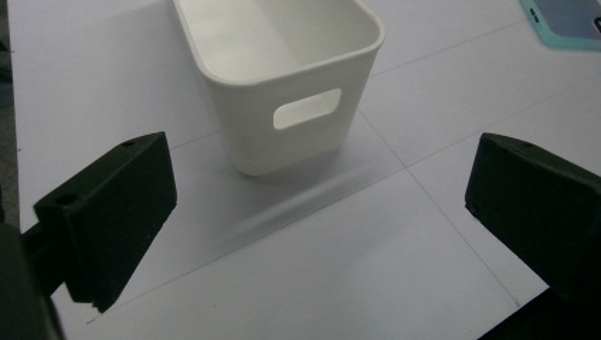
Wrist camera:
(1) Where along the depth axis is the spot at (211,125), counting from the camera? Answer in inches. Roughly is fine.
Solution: 10
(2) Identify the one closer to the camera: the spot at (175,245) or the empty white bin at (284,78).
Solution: empty white bin at (284,78)
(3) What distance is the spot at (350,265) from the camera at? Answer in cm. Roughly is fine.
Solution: 19
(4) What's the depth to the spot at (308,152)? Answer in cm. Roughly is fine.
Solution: 21
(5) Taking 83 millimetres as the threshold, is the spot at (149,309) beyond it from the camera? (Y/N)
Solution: Y
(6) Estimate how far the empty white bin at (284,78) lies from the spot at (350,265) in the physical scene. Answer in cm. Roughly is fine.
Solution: 12
